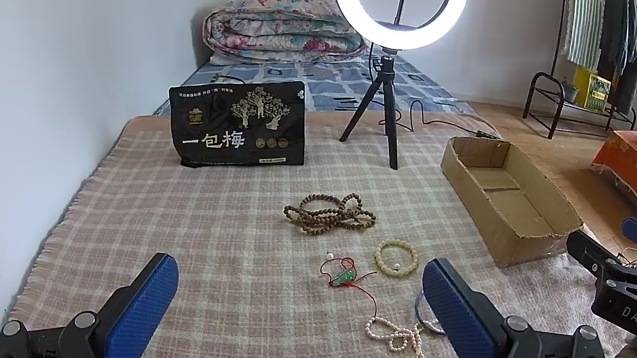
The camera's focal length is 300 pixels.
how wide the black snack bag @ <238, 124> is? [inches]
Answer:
5.6 in
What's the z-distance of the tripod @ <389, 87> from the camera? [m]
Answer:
0.510 m
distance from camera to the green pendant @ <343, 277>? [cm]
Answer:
32.9 cm
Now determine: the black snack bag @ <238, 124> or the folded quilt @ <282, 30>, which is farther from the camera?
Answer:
the folded quilt
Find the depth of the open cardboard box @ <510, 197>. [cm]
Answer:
43.8 cm
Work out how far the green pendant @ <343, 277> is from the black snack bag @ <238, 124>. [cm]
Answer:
30.9 cm
